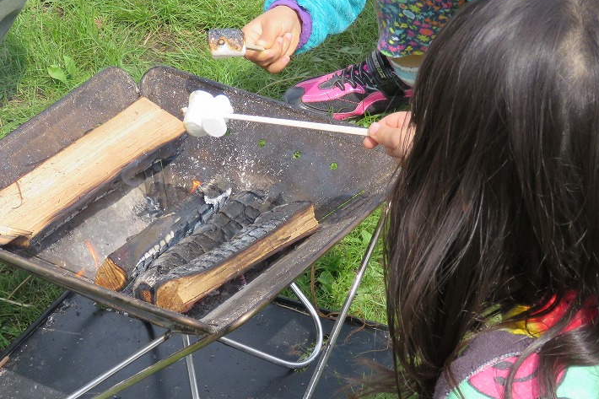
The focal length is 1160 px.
> Which would the camera see as farther away: the burning charcoal seen at [231, 257] or the metal fire pit leg seen at [277, 358]?
The metal fire pit leg.
> Which would the camera see as farther away: the marshmallow skewer seen at [222, 111] or the pink sneaker seen at [353, 90]?
The pink sneaker.
> Which would the camera see as farther away: point [530, 261] or point [78, 47]?
Point [78, 47].
> Which would the camera see as farther away: point [178, 23] or point [64, 326]?
Point [178, 23].
> What's the 3D distance the metal fire pit leg seen at [277, 358] to point [178, 23]? (Unit: centimetres)
~69 cm.
> The marshmallow skewer seen at [222, 111] to the burning charcoal seen at [231, 257], how far? (Unit: centimetres)
~17 cm.
